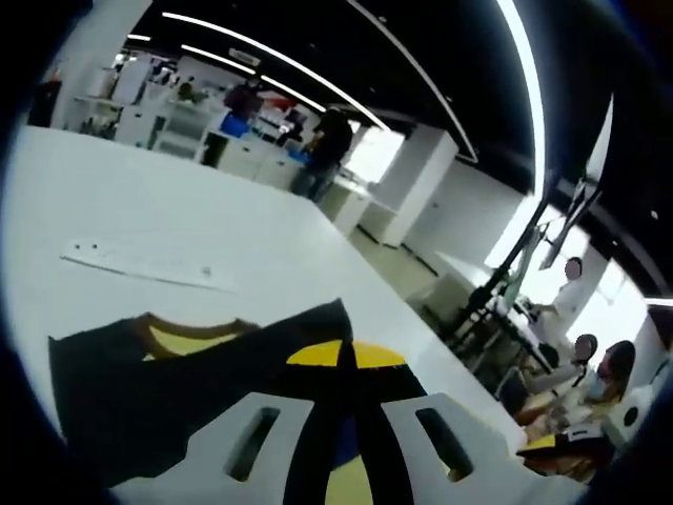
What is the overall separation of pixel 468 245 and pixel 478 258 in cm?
35.3

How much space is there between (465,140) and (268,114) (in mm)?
4367

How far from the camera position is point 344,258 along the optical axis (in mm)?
628

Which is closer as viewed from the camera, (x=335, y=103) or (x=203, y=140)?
(x=203, y=140)

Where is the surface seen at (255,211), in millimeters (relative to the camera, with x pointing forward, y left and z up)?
(567, 247, 96)

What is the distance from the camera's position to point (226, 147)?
167.9 centimetres

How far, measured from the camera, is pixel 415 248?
489.4 cm

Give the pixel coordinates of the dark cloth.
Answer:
(168, 389)

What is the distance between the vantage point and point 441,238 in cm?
455.7

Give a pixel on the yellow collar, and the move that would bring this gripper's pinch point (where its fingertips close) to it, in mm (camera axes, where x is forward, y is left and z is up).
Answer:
(184, 335), offset (57, 173, -44)

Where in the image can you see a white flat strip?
(147, 263)

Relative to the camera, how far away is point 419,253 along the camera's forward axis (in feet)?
15.848

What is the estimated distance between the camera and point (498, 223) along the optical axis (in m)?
3.787

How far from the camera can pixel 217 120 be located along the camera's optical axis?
4.922 feet

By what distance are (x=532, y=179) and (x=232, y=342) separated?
478.0 cm

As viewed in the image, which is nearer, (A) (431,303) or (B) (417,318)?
(B) (417,318)

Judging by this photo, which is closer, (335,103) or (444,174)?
(444,174)

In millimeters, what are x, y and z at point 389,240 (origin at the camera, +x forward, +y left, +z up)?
(4396, -867, 143)

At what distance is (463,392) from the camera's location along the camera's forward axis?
33.1 cm

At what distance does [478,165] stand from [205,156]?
5105 mm
